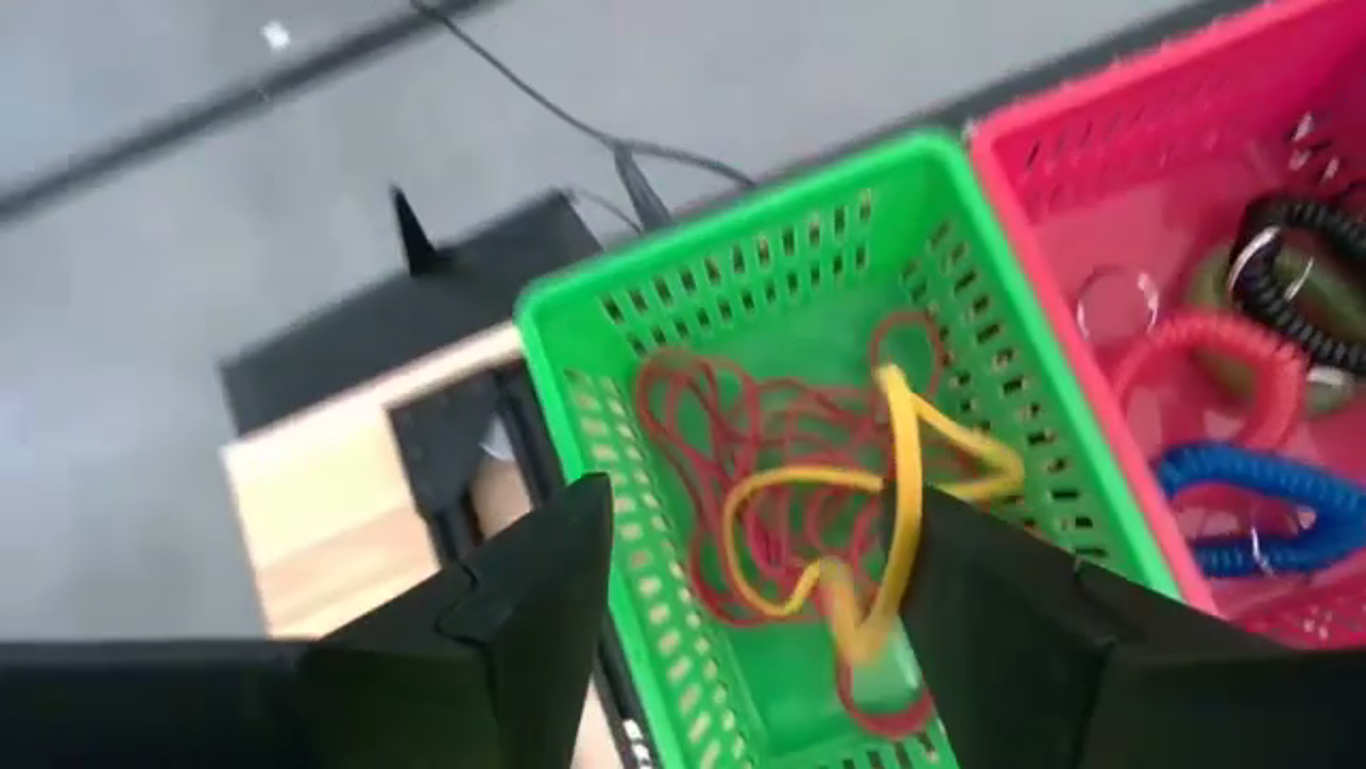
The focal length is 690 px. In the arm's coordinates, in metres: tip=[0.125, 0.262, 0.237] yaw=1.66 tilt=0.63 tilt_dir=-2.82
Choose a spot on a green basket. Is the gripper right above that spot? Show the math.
Green basket: pixel (765, 287)
Where the gripper would land: (779, 539)
Gap right in the image ≈ -0.001 m
Gap up in the image ≈ 0.070 m
Image right, in the arm's axes = (cos(yaw), sin(yaw)) = (cos(1.66), sin(1.66)) = (-0.089, 0.996)
Image up, in the arm's axes = (-sin(yaw), cos(yaw)) = (-0.996, -0.089)
Move = gap right · image right + gap up · image up = -0.001 · (-0.089, 0.996) + 0.070 · (-0.996, -0.089) = (-0.070, -0.007) m
Target = tip + move = (0.125, 0.262) + (-0.070, -0.007) = (0.055, 0.255) m
Length of the move = √((-0.070)² + (-0.007)²) = 0.070 m
Lined up (within 0.02 m)? 0.070 ≥ 0.02, so no
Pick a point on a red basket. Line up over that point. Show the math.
Red basket: pixel (1125, 161)
Where the gripper would land: (779, 539)
Gap right in the image ≈ 0.100 m
Gap up in the image ≈ 0.100 m
Image right, in the arm's axes = (cos(yaw), sin(yaw)) = (cos(1.66), sin(1.66)) = (-0.089, 0.996)
Image up, in the arm's axes = (-sin(yaw), cos(yaw)) = (-0.996, -0.089)
Move = gap right · image right + gap up · image up = 0.100 · (-0.089, 0.996) + 0.100 · (-0.996, -0.089) = (-0.109, 0.091) m
Target = tip + move = (0.125, 0.262) + (-0.109, 0.091) = (0.016, 0.353) m
Length of the move = √((-0.109)² + 0.091²) = 0.142 m
Lined up before moving (within 0.02 m)? 0.142 ≥ 0.02, so no
